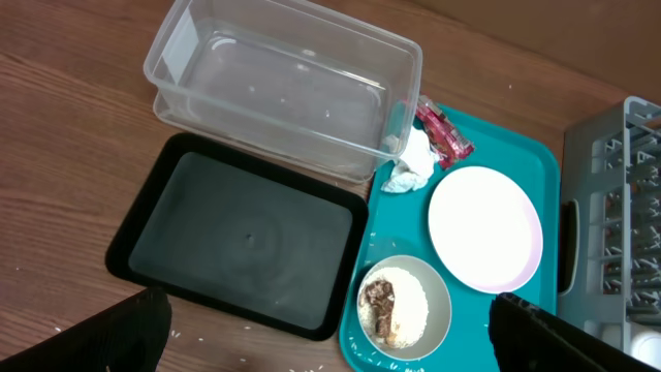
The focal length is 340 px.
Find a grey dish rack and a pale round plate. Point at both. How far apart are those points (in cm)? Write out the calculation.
Grey dish rack: pixel (611, 164), depth: about 49.8 cm
Pale round plate: pixel (485, 226), depth: about 50.6 cm
Gap across the image: about 20.9 cm
Depth gap = 50.6 - 49.8 = 0.8 cm
Distance = sqrt(gap across the image^2 + depth gap^2) = sqrt(20.9^2 + 0.8^2) = 20.9 cm
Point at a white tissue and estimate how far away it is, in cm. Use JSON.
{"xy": [411, 174], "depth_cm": 47.5}
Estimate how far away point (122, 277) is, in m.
0.385
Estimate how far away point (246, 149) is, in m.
0.462
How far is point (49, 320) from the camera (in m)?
0.362
